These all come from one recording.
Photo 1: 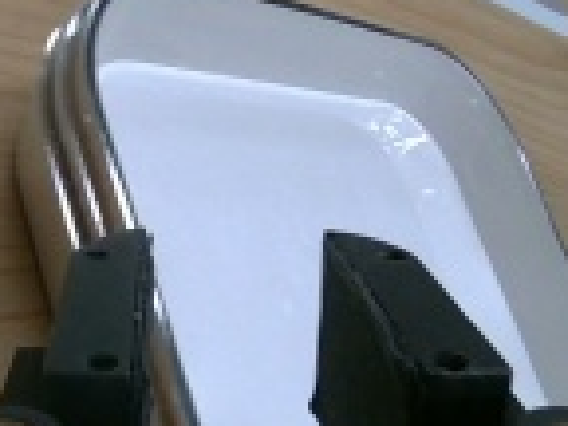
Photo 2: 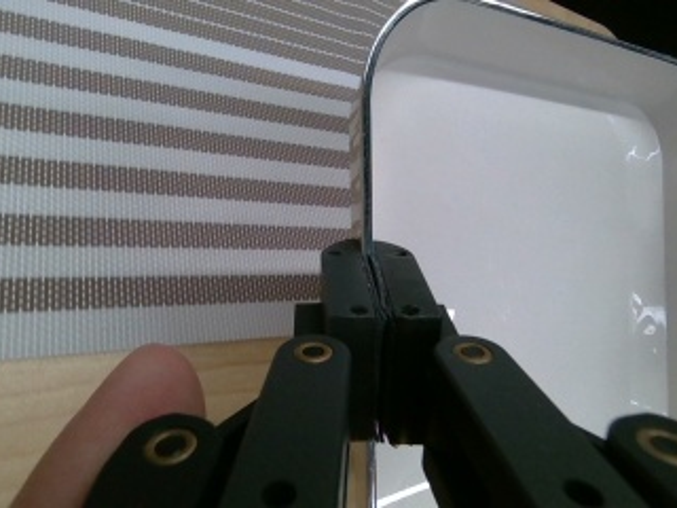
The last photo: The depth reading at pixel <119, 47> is 19.9 centimeters.
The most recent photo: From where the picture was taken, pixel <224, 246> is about 18.4 centimeters away.
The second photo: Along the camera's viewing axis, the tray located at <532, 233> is 15.3 centimeters out.
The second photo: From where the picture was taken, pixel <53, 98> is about 17.4 centimeters away.
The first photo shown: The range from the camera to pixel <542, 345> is 23.3 centimeters.
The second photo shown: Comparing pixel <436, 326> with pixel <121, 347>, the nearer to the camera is pixel <436, 326>.
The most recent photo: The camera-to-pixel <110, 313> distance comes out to 15.2 centimeters.
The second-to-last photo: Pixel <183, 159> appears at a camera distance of 17.4 centimeters.
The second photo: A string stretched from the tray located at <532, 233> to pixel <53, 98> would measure 18.4 centimeters.
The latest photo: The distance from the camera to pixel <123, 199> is 17.1 centimeters.
